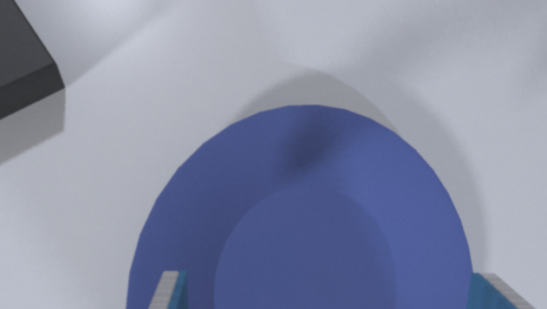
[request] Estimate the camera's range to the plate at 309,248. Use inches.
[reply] 7.5in.
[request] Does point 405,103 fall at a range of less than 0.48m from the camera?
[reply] Yes.
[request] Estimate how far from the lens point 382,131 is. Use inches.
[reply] 7.9in.
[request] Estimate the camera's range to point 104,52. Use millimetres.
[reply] 171mm.
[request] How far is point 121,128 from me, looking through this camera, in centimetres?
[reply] 16.9cm.
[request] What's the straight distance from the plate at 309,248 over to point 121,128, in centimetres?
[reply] 10.4cm.
